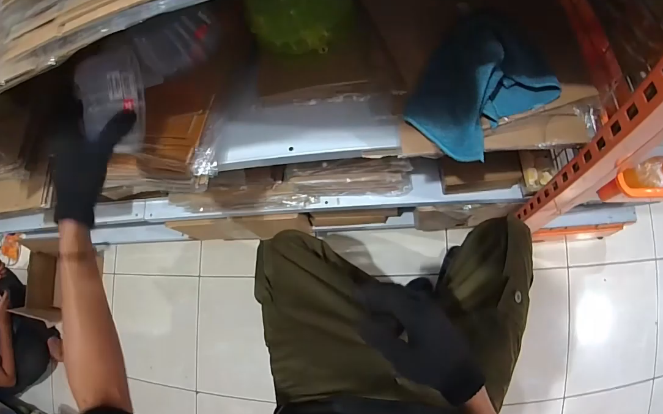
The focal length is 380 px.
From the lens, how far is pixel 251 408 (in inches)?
41.20

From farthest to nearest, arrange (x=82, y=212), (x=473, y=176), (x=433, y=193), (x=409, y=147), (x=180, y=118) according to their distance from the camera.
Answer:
(x=433, y=193)
(x=473, y=176)
(x=180, y=118)
(x=409, y=147)
(x=82, y=212)

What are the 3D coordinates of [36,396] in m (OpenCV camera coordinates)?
(-1.619, 1.063, 1.410)

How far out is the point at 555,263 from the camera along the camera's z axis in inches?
39.31

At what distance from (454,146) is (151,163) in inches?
16.91

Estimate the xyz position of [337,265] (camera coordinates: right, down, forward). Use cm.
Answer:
(1.3, 11.5, 74.0)

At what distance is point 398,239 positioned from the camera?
109.4 cm

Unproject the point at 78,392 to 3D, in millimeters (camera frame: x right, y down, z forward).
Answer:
(-271, 203, 305)

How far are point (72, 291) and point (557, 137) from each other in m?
0.607

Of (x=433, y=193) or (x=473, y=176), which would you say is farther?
(x=433, y=193)

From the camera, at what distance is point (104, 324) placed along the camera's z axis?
0.344 meters

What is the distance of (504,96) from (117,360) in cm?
56.2

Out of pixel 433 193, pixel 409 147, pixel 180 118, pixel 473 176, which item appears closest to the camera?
pixel 409 147

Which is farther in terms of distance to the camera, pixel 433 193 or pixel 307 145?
pixel 433 193

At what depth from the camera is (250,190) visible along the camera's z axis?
749mm

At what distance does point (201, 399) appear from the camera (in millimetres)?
1089

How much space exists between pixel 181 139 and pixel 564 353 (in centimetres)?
115.9

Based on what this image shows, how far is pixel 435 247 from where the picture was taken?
1071mm

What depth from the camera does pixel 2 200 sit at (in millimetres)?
588

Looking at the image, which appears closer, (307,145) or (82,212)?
(82,212)

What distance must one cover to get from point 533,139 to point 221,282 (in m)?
1.032

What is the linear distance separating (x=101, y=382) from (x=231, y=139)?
377 millimetres

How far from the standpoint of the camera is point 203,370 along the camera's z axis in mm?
1118
